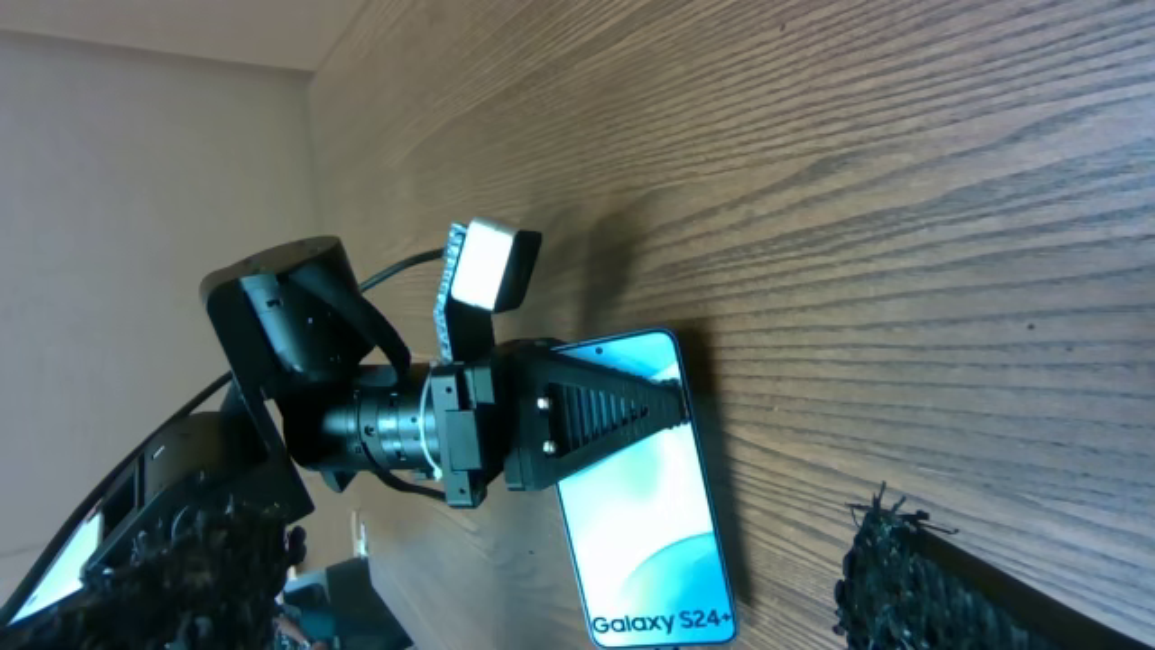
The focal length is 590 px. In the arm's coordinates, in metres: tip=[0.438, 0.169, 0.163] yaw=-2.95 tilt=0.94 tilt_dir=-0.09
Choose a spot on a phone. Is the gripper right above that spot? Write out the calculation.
Phone: at (636, 499)
Where the gripper would land: (977, 367)
Gap right in the picture ≈ -0.126 m
Gap up in the picture ≈ -0.091 m
Picture right, in the arm's axes = (cos(yaw), sin(yaw)) = (cos(-2.95), sin(-2.95)) = (-0.982, -0.190)
Picture up, in the arm's axes = (-sin(yaw), cos(yaw)) = (0.190, -0.982)
Move = gap right × picture right + gap up × picture up = -0.126 × (-0.982, -0.190) + (-0.091) × (0.190, -0.982) = (0.106, 0.113) m
Goal = tip + move = (0.438, 0.169) + (0.106, 0.113) = (0.544, 0.282) m
Distance to move = √(0.106² + 0.113²) = 0.155 m
Lined up (within 0.02 m)? 0.155 ≥ 0.02, so no
